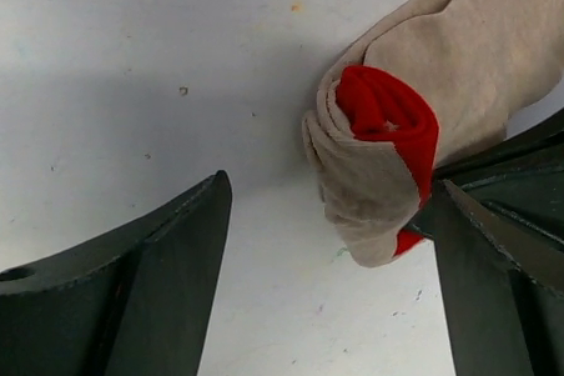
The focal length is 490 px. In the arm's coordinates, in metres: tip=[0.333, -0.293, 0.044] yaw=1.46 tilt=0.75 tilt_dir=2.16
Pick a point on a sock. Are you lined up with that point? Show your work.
Sock: at (406, 126)
Where the gripper would land if lowered vertically: (280, 148)
Offset right in the image ≈ 0.033 m
Offset up in the image ≈ 0.012 m
Image right, in the arm's axes = (cos(yaw), sin(yaw)) = (cos(1.46), sin(1.46)) = (0.111, 0.994)
Image up, in the arm's axes = (-sin(yaw), cos(yaw)) = (-0.994, 0.111)
Move = offset right × image right + offset up × image up = 0.033 × (0.111, 0.994) + 0.012 × (-0.994, 0.111) = (-0.008, 0.034) m
New position = tip + move = (0.333, -0.293) + (-0.008, 0.034) = (0.325, -0.259) m
Length of the move = √((-0.008)² + 0.034²) = 0.035 m
Lined up (within 0.02 m)? 0.035 ≥ 0.02, so no
